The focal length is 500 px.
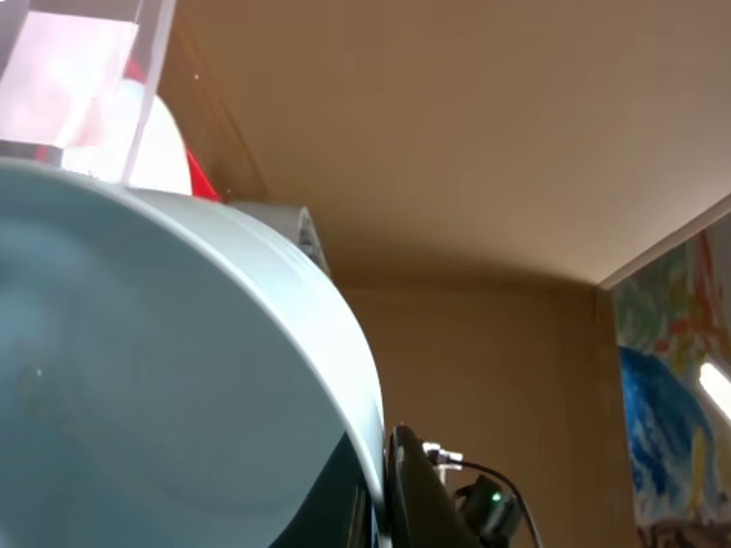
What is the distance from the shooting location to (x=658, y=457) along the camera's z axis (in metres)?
1.743

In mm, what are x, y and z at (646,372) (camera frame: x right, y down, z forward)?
(1052, 368, 1800)

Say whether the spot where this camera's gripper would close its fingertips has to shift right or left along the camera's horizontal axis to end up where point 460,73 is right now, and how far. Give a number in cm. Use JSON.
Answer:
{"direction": "right", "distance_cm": 10.5}

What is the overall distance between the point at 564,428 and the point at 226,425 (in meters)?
1.068

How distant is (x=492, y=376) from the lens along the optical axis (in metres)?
1.102

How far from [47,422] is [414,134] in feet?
1.939

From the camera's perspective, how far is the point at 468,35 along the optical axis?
0.501 metres

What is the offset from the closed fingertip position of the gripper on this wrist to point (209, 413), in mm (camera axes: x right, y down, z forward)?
(-45, 4, 42)

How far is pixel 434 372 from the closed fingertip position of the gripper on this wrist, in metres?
1.060

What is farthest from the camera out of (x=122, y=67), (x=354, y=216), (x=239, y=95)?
(x=354, y=216)

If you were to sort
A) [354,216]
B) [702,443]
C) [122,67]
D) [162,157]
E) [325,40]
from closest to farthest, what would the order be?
[122,67] < [162,157] < [325,40] < [354,216] < [702,443]

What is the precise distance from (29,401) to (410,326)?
41.46 inches

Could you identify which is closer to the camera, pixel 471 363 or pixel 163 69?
pixel 163 69

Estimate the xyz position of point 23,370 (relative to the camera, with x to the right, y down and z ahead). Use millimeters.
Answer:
(-91, 26, 133)

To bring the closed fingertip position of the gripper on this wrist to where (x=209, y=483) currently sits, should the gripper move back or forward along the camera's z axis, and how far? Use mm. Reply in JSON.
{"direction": "forward", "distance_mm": 45}

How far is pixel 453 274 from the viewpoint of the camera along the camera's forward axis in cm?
110.8

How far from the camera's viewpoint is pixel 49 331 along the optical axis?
0.133 metres

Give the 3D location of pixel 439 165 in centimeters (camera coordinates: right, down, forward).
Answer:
(10.8, -15.9, 71.9)

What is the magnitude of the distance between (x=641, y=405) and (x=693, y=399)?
0.187 metres

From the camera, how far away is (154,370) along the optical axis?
138 millimetres

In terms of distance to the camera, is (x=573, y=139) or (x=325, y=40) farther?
(x=573, y=139)

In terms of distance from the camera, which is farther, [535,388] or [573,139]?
[535,388]

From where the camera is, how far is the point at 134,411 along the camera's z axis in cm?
14.1

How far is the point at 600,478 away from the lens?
1.017 m

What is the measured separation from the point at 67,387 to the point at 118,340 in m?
0.021

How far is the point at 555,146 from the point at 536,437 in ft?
2.211

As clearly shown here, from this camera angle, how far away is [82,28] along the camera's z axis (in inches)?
10.61
